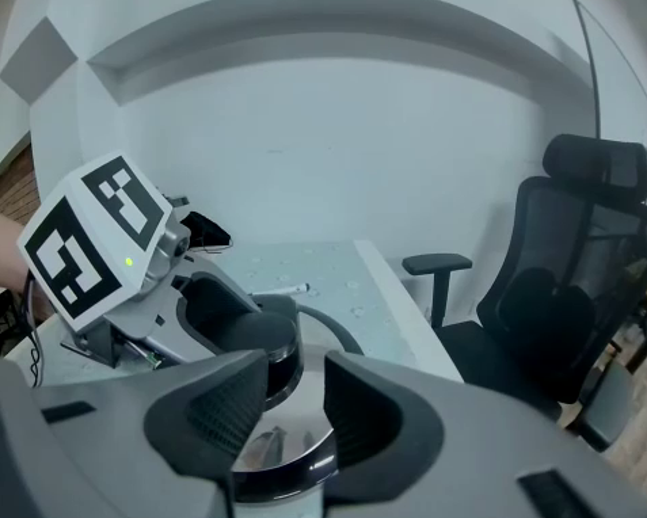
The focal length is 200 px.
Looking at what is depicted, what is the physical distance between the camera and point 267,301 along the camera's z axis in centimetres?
25.2

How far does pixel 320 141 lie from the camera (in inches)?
22.47

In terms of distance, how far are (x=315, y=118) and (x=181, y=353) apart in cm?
65.5

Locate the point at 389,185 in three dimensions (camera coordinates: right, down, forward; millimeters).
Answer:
(221, -240, 641)

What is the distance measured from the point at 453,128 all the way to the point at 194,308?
2.805ft

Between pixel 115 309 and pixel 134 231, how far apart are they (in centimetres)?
4.7

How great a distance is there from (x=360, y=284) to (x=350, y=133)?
0.461 meters

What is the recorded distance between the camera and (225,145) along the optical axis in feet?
1.792

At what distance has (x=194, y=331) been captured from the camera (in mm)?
121

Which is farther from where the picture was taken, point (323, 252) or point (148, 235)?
point (323, 252)

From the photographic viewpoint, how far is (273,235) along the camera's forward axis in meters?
0.678

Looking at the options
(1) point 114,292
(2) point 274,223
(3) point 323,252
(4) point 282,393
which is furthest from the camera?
(2) point 274,223

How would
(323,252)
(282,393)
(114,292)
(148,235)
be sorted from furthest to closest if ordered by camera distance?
1. (323,252)
2. (282,393)
3. (148,235)
4. (114,292)

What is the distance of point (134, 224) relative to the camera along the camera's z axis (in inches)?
3.33

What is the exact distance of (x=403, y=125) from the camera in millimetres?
566

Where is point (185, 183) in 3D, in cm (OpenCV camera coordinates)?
(-46.4, -25.6, 57.5)

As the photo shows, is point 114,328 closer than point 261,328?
Yes

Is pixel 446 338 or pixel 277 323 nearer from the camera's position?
pixel 277 323

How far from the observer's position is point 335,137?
57.0 centimetres

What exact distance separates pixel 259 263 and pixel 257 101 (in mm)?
492

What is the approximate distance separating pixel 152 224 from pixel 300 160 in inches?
22.27

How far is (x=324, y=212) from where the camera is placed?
2.167 ft

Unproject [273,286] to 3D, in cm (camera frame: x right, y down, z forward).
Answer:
(-10.0, 5.6, 39.9)
